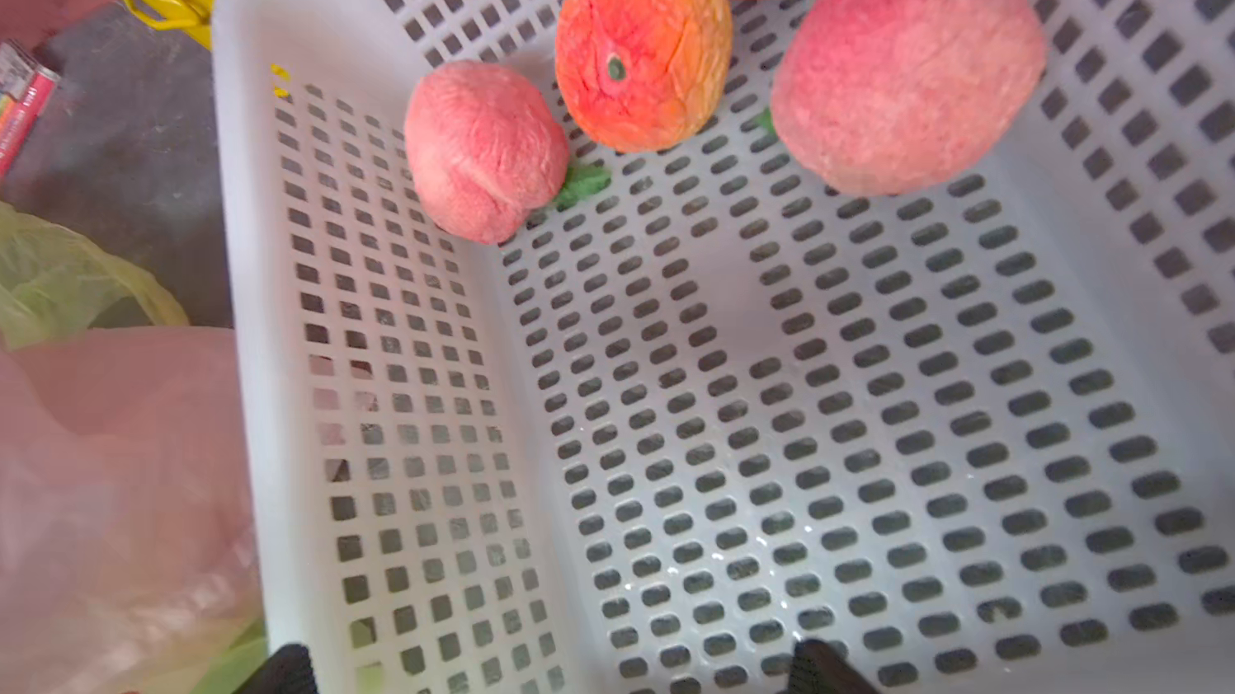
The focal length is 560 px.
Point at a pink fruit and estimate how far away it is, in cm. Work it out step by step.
Location: (917, 52)
Endpoints: (815, 1), (1005, 130)
Apparent span = sqrt((1005 - 815)^2 + (130 - 1)^2) = 230 px
Physical span: about 6.3 cm
Distance from the camera = focal length * physical span / apparent span = 560 * 6.3 / 230 = 15.3 cm
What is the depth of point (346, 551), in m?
0.16
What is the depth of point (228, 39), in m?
0.21
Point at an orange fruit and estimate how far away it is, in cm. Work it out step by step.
Location: (648, 21)
Endpoints: (556, 40), (731, 40)
Apparent span = 731 - 556 = 175 px
Physical span: about 6.1 cm
Distance from the camera = focal length * physical span / apparent span = 560 * 6.1 / 175 = 19.5 cm
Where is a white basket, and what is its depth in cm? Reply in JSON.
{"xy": [950, 426], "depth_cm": 17.5}
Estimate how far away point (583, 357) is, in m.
0.23
